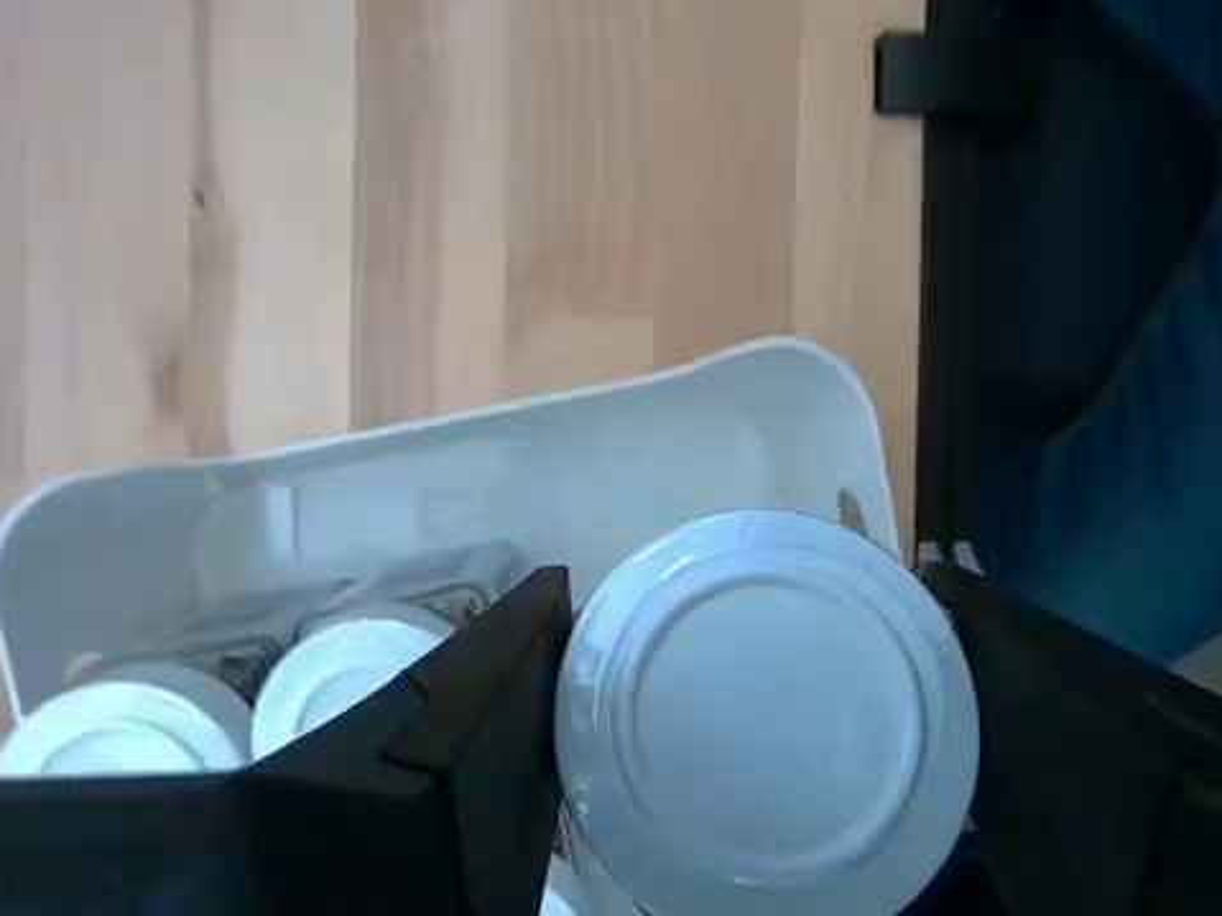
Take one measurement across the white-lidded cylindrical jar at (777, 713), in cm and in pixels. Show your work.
True span: about 4.2 cm
Edges: (554, 713), (975, 713)
Span in pixels = 975 - 554 = 421 px
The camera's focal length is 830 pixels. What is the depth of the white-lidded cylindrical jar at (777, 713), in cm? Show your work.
Depth = focal length * true span / span in pixels = 830 * 4.2 / 421 = 8.3 cm
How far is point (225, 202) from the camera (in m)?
0.246
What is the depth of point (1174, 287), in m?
0.556
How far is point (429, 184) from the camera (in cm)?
25.4
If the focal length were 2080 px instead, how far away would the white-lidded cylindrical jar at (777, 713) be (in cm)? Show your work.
Depth = focal length * true span / span in pixels = 2080 * 4.2 / 421 = 20.8 cm
